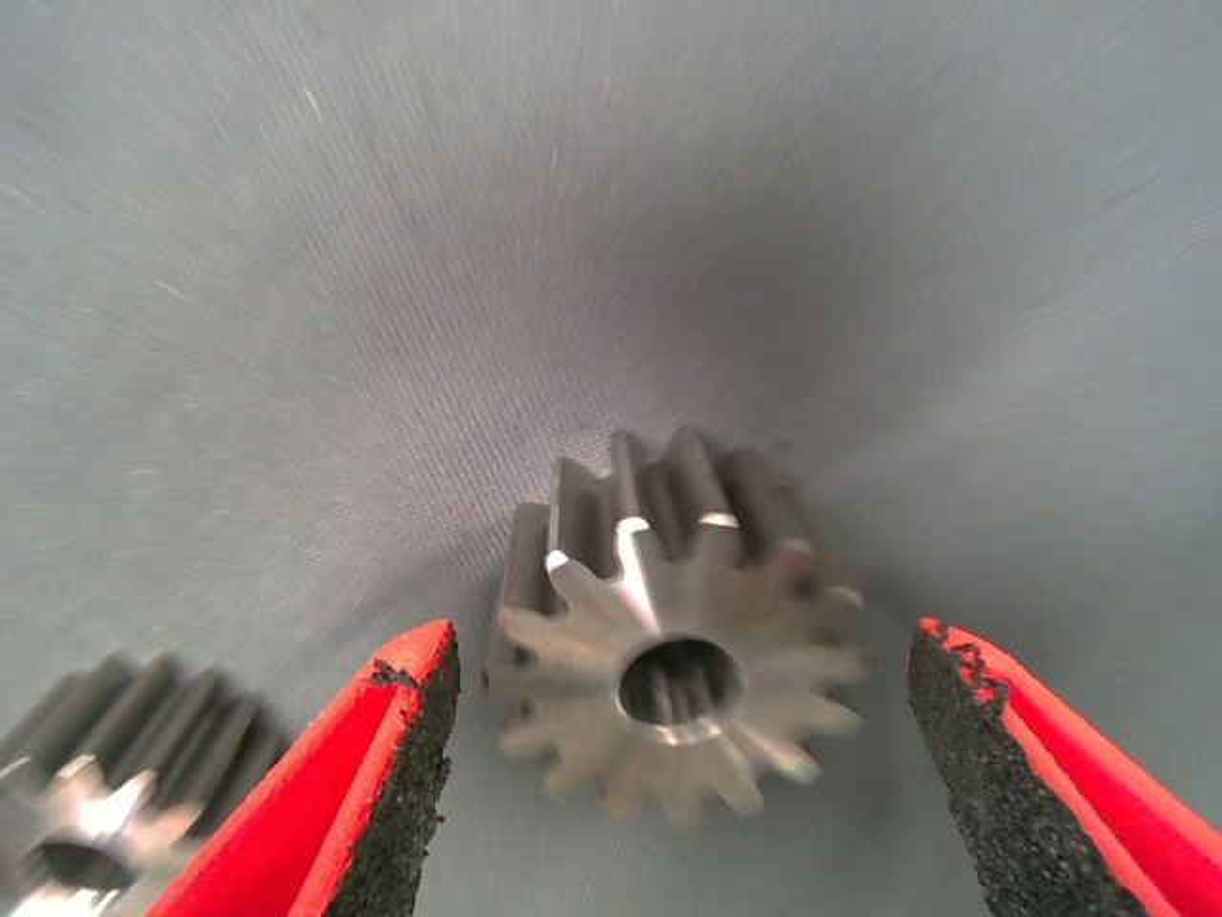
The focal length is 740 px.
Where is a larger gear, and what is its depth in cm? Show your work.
Pixel: (634, 574)
Endpoints: (498, 606), (859, 648)
Apparent size = √((859 - 498)² + (648 - 606)²) = 363 px
Real size ≈ 4.3 cm
Depth = focal length · real size / apparent size = 740 · 4.3 / 363 = 8.8 cm
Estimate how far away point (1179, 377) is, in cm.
11.7
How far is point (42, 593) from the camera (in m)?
0.114
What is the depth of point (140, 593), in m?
0.116
